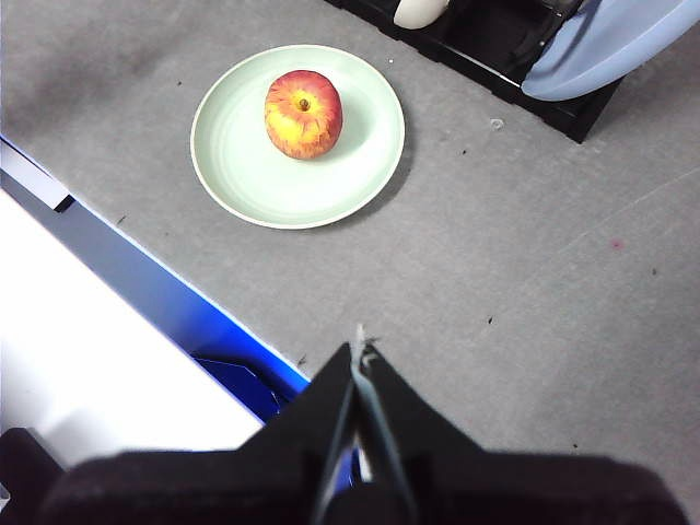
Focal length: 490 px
**Question:** Determine whether the plate @ <350, 164> is positioned at a distance of less than 100 centimeters from the camera.
**Answer:** yep

**Question:** Distance, point <583, 289> to the plate @ <350, 164> in centimeters? Just the number.
**Answer:** 23.4

**Question:** What is the distance between the camera and point <614, 72> in centimeters? Just the number.
**Answer:** 34.6

**Question:** Find the depth of point <583, 289>. Answer in centimeters. Just the number.
**Answer:** 42.1

**Question:** What's the distance from my viewpoint to point <658, 468> in centimeters? Just the number.
**Answer:** 37.3

**Question:** Determine whether point <505, 132> is positioned at a distance of less than 34 centimeters from the camera.
**Answer:** nope

